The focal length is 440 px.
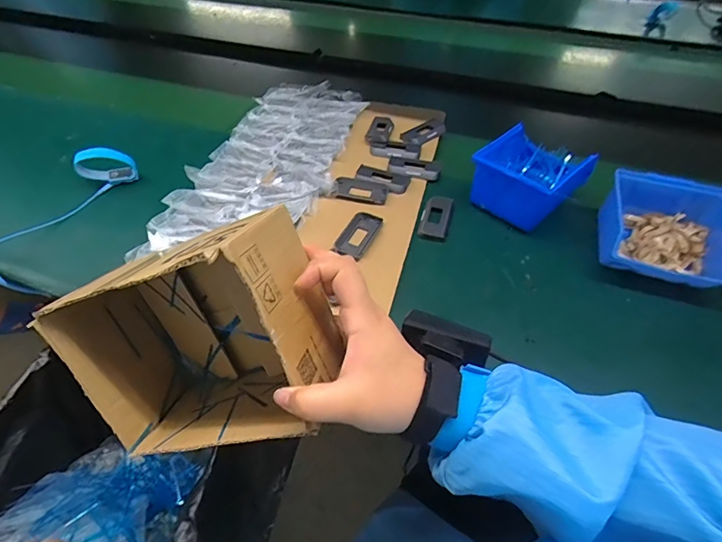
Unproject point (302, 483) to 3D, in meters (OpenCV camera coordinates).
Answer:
(-0.141, 0.503, 1.030)

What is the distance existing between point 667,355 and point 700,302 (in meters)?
0.072

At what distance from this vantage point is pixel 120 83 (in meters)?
0.825

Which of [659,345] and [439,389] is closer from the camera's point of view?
[439,389]

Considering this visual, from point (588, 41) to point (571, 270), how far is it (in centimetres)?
69.5

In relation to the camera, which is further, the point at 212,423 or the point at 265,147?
the point at 265,147

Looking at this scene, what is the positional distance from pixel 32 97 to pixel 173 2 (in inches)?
33.05

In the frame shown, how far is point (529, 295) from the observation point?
50.0cm

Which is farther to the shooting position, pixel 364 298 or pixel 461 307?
pixel 461 307

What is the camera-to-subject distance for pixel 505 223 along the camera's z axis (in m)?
0.565

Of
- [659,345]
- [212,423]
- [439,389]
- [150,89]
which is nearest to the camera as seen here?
[439,389]

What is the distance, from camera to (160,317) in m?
0.429

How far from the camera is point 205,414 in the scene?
38.7 cm

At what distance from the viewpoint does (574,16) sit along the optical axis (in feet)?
4.534

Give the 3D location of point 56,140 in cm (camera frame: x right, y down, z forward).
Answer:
(-50.2, -21.5, 69.1)

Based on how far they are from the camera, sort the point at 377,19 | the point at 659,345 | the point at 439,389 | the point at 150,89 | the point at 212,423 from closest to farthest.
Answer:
1. the point at 439,389
2. the point at 212,423
3. the point at 659,345
4. the point at 150,89
5. the point at 377,19

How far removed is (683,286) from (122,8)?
1.742 meters

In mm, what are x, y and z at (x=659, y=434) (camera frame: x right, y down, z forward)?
(188, 104, 290)

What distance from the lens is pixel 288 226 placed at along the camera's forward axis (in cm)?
34.1

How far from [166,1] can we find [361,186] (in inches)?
49.23

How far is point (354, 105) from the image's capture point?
737mm

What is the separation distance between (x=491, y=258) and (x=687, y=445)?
0.286 meters

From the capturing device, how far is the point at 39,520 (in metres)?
0.537
